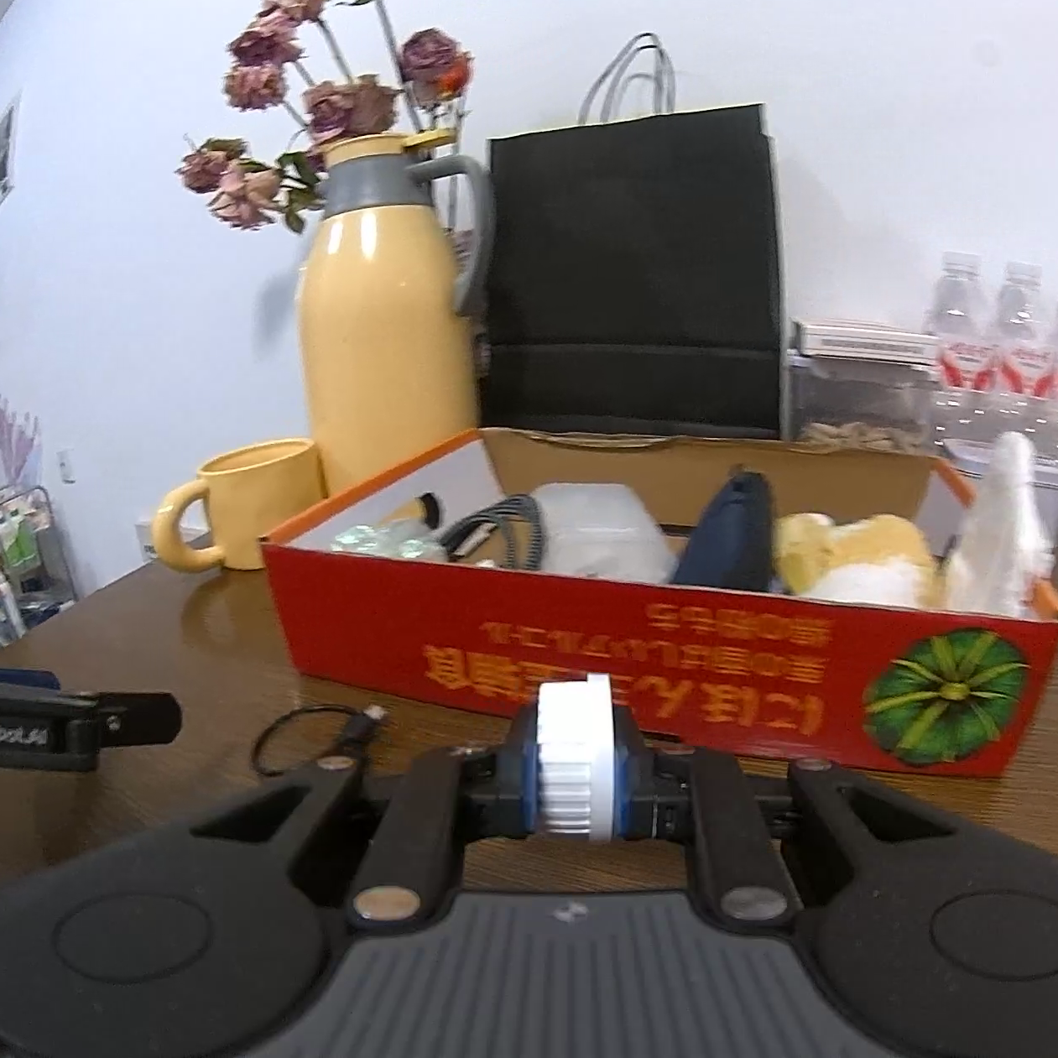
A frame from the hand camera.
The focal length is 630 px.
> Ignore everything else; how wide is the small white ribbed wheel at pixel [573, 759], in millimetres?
13 mm.
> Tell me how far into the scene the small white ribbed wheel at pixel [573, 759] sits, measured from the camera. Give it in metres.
0.102 m.
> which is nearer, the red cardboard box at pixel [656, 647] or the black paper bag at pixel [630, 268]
The red cardboard box.
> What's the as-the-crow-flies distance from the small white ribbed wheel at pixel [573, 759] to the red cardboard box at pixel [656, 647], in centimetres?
11.4 cm.
